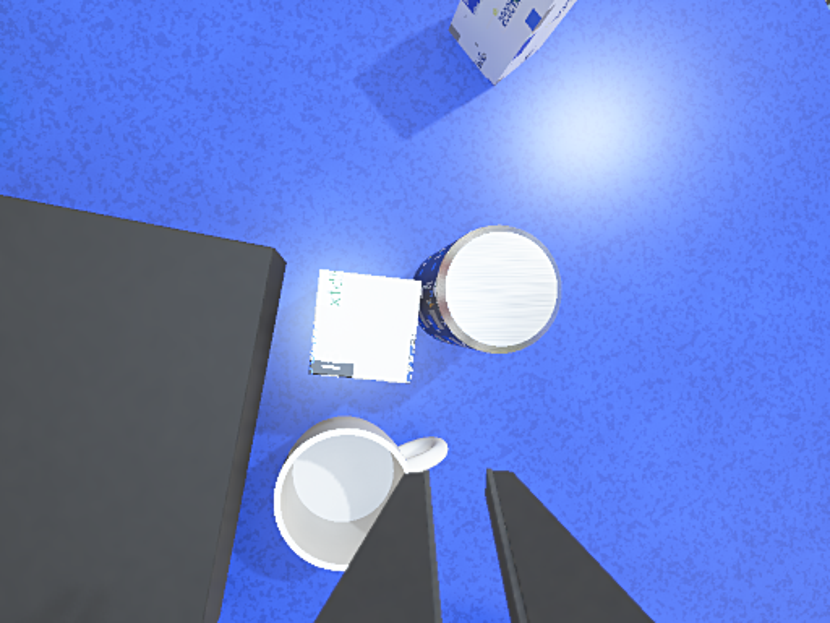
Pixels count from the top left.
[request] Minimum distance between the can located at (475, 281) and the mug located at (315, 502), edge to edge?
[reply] Approximately 2.3 inches
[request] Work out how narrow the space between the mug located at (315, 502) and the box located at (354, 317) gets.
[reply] Approximately 1.3 inches
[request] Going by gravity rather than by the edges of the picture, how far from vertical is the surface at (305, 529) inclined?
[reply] Approximately 2°
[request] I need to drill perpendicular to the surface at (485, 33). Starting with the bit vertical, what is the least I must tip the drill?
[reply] Approximately 90°
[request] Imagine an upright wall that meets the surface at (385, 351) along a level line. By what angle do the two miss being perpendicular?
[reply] Approximately 0°
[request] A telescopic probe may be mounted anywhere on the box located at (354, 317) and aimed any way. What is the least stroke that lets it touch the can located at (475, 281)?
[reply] Approximately 0.3 inches
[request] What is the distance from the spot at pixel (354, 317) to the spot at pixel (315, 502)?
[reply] Approximately 6.6 inches
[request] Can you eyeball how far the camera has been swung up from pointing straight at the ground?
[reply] Approximately 7°
